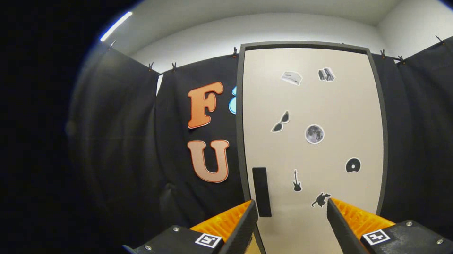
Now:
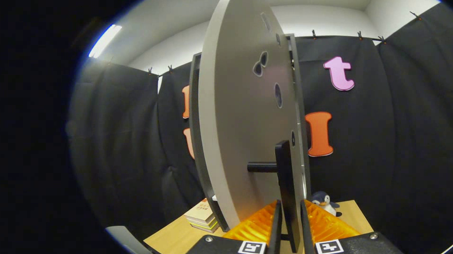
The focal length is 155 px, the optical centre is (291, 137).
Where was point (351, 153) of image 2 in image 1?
hidden
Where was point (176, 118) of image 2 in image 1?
[179, 126]
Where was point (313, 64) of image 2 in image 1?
hidden
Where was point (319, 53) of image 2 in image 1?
hidden
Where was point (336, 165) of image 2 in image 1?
hidden
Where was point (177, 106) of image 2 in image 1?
[180, 112]
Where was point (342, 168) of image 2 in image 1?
hidden
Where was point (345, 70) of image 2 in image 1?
hidden
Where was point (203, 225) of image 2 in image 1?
hidden
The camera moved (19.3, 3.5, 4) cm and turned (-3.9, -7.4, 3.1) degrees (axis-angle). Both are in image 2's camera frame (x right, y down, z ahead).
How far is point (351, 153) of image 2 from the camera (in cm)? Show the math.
Same point in image 1: hidden, so can't triangulate
Depth ≈ 92.3 cm
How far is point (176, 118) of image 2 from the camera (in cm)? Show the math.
Same point in image 1: (179, 126)
Lens distortion: too large to triangulate
Depth ≈ 95.4 cm
